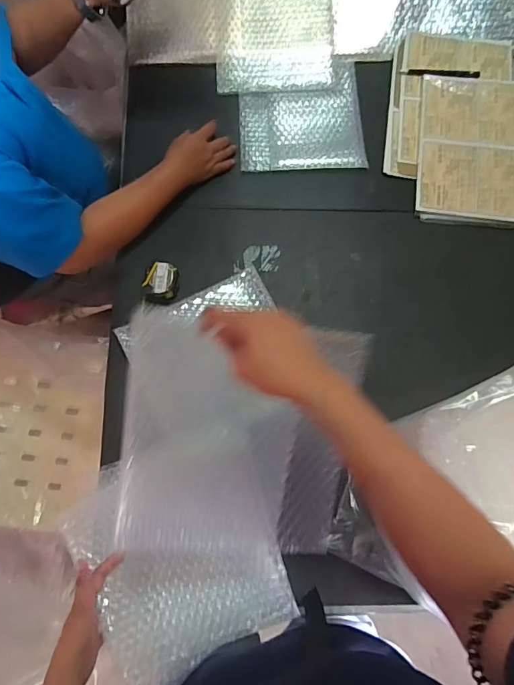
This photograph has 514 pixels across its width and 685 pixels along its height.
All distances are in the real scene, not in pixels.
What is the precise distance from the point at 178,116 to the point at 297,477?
2.306ft

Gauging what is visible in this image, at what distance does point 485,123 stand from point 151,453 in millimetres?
842

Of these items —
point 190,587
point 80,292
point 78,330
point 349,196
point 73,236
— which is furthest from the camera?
point 78,330

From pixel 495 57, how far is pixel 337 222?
1.596ft

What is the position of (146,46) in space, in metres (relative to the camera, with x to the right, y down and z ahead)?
(-0.214, -0.574, 0.844)

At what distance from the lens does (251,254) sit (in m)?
0.777

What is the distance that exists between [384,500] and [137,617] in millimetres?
407

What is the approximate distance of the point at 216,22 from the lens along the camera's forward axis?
2.796 feet

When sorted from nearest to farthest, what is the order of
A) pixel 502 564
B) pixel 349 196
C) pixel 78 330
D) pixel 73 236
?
1. pixel 502 564
2. pixel 73 236
3. pixel 349 196
4. pixel 78 330

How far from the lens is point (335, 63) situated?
2.840ft

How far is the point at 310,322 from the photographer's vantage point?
29.66 inches

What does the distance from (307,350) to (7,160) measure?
0.506 meters

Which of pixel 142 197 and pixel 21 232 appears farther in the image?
pixel 142 197

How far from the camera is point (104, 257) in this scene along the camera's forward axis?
727mm

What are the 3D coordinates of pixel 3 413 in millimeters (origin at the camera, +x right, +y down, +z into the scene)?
(-549, 153, 954)

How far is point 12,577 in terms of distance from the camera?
118.3cm

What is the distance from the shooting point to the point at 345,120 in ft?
2.713

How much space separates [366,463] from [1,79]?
2.367ft

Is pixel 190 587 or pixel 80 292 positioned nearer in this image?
pixel 190 587

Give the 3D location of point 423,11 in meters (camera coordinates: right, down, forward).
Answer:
(0.327, -0.654, 0.871)

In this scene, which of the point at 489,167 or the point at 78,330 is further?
the point at 78,330

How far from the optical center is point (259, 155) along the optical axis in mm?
812

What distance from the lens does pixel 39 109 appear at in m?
0.698
